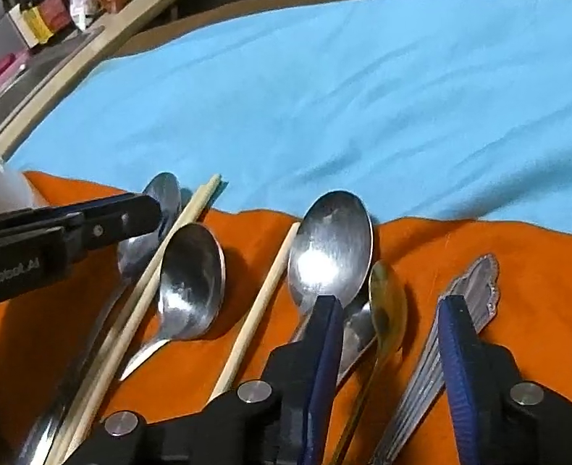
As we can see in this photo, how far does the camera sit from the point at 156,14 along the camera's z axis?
579mm

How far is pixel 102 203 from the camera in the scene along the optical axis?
0.195 meters

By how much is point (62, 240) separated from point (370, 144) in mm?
129

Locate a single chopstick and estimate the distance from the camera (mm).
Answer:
(267, 289), 162 mm

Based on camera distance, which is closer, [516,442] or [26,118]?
[516,442]

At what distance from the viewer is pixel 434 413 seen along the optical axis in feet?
0.379

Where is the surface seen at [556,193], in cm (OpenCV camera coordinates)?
(9.3, -1.2, 13.4)

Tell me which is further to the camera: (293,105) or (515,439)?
(293,105)

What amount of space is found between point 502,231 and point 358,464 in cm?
9.0

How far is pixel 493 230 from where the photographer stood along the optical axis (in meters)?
0.140

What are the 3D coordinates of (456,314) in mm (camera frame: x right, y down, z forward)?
(42, 21, 105)

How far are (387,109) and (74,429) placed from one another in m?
0.192

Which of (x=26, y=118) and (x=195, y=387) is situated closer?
(x=195, y=387)

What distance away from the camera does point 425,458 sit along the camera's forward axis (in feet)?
0.356

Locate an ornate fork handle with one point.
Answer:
(473, 282)

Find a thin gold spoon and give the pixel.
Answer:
(388,289)

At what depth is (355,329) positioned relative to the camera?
0.142 m

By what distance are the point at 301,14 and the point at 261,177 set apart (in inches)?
4.73

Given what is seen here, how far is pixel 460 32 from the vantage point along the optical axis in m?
0.190

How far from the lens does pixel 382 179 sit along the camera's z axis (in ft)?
0.564
